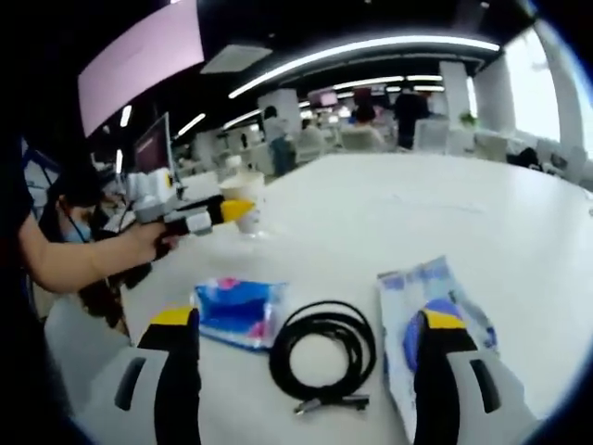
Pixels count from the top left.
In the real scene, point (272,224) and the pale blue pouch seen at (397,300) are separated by 33.1 cm, point to point.
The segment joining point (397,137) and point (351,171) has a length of 209.2 cm.
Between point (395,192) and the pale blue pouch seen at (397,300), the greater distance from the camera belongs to point (395,192).
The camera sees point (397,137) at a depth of 224.8 cm.
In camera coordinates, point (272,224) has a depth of 45.8 cm.
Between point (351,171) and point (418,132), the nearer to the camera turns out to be point (351,171).
